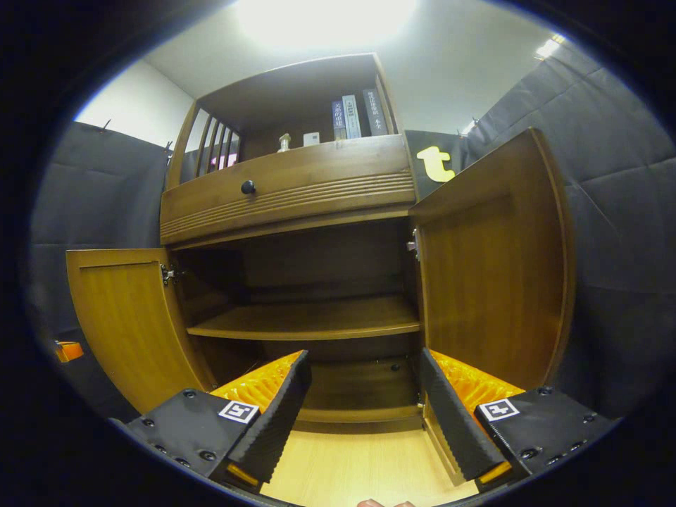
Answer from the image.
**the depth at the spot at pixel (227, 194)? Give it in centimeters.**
It's 38.5 centimeters away.

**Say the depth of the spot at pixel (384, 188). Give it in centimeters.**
It's roughly 33.7 centimeters from the lens.

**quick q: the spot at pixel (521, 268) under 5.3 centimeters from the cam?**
No.

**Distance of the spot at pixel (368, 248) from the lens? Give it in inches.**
Estimated at 29.4 inches.

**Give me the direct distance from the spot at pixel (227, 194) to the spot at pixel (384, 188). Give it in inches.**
About 11.5 inches.

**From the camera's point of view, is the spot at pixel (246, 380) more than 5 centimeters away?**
Yes.

